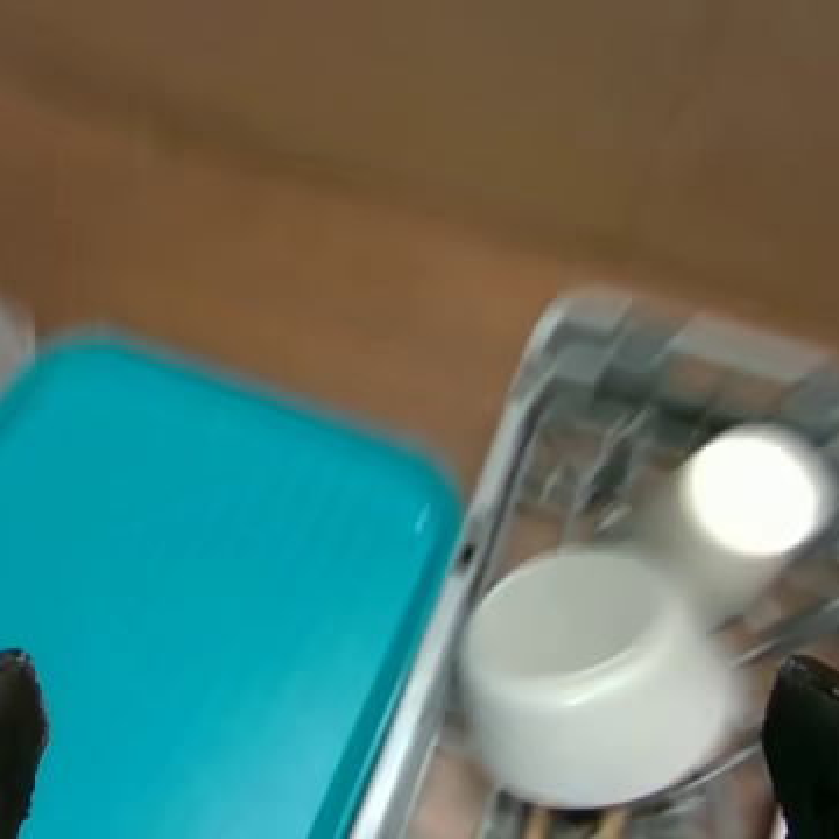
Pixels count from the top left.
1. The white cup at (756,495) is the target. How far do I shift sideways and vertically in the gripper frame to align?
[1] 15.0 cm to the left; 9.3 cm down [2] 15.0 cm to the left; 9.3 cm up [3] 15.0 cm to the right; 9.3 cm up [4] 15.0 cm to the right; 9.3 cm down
4
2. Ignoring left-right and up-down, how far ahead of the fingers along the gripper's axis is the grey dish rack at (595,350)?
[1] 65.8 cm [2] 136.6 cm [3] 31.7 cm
3
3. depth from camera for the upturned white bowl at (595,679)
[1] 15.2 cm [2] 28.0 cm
2
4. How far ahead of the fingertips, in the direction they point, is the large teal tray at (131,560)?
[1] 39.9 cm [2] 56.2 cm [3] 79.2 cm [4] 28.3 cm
4
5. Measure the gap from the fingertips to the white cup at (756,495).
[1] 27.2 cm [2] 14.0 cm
1
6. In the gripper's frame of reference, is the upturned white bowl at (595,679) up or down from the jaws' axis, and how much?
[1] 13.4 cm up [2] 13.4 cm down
2
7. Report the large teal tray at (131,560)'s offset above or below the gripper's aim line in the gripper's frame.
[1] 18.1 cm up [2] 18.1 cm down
2
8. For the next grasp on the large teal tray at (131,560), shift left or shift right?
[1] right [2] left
2
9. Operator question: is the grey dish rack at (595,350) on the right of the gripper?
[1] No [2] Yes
2
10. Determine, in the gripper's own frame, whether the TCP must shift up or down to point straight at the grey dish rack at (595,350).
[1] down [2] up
1
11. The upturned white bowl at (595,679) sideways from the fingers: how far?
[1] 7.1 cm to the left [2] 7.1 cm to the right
2
